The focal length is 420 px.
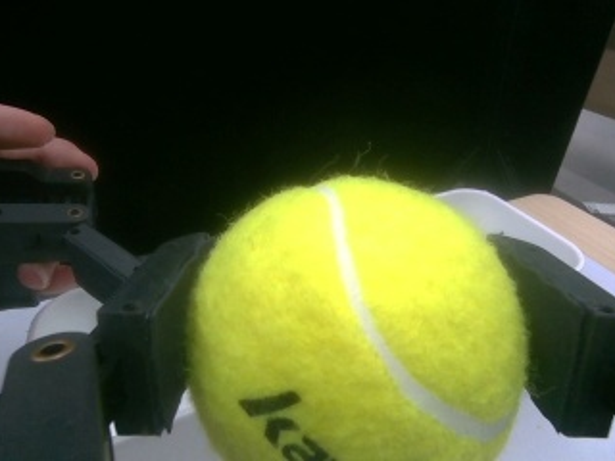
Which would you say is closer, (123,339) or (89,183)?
(123,339)

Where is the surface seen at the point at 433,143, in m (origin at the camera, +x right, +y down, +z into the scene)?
(0.367, -0.255, 1.217)

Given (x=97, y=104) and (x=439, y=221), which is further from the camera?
(x=97, y=104)

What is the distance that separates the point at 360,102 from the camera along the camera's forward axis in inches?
40.67

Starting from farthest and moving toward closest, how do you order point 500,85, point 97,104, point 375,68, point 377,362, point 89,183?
point 500,85 > point 375,68 > point 97,104 > point 89,183 > point 377,362

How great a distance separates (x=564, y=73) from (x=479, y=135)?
0.260 metres

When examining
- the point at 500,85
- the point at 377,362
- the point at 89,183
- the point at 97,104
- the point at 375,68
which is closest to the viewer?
the point at 377,362

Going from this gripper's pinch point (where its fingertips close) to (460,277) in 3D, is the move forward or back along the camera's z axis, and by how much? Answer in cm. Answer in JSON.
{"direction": "back", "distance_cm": 4.3}

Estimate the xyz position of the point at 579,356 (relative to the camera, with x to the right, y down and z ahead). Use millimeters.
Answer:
(45, 21, 69)

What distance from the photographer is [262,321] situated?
2.61 inches

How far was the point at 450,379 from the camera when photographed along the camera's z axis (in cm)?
6.4

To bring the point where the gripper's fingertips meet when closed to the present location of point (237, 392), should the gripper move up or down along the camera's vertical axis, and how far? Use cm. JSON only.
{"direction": "down", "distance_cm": 2.0}

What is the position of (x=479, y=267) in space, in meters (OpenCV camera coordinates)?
(0.030, 0.007, 0.073)

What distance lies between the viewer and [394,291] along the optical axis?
0.208 feet

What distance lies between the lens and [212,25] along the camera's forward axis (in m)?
0.800

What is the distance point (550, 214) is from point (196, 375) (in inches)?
19.56

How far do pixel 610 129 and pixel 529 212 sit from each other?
2400mm

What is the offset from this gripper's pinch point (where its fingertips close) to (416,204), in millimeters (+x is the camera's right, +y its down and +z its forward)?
(11, -11, -36)

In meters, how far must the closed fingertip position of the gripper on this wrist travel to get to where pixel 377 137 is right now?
1.051

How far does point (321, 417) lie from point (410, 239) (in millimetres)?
31

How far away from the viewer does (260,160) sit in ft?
3.349

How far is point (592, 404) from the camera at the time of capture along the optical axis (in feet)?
0.232

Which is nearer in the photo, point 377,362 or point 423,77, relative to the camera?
point 377,362

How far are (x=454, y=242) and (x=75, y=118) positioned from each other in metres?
0.904

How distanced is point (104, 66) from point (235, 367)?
85.6 centimetres

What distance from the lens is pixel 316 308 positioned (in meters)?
0.063

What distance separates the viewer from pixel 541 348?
78mm
